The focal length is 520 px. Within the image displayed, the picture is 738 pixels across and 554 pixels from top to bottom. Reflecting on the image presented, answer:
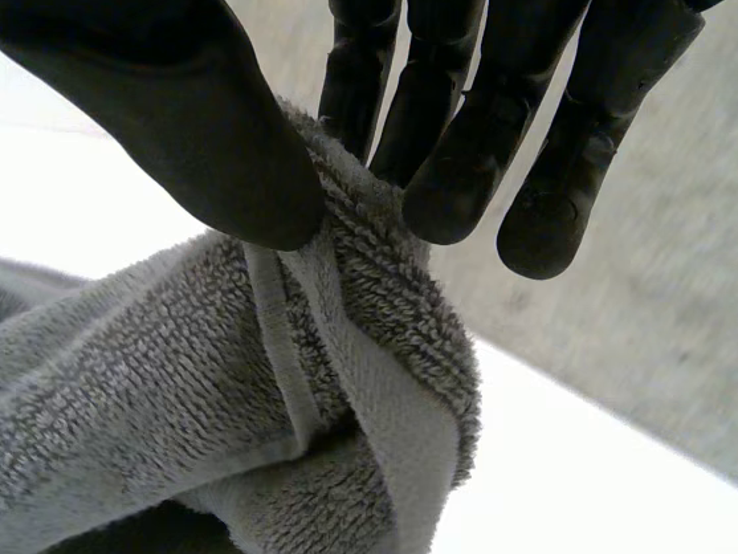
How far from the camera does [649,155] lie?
0.602m

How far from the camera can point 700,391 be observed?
60.7 centimetres

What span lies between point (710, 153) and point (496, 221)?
0.252 m

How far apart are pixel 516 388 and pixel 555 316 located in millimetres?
117

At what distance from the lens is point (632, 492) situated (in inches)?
19.81

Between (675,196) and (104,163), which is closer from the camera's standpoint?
(675,196)

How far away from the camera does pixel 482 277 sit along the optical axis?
714 millimetres

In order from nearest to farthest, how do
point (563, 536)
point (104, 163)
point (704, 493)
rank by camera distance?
1. point (563, 536)
2. point (704, 493)
3. point (104, 163)

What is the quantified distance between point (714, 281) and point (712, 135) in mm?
163

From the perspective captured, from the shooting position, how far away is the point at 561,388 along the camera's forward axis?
2.185 ft

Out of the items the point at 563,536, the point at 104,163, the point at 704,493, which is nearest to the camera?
the point at 563,536

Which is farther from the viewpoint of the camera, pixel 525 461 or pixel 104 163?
pixel 104 163

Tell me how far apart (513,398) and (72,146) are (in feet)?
2.541

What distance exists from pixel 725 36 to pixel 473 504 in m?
0.552

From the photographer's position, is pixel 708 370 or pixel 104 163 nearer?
pixel 708 370

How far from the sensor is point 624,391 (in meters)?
0.646

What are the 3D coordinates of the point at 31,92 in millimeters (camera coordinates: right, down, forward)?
(-527, -289, 809)

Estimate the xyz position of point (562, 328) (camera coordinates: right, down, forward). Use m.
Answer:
(0.250, 0.066, 0.672)

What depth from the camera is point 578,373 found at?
2.195 feet

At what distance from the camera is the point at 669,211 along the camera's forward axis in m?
0.599

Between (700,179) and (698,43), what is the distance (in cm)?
14.9

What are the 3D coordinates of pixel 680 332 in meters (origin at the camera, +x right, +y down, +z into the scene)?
(0.367, 0.065, 0.609)

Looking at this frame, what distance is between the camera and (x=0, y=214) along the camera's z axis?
0.626 m
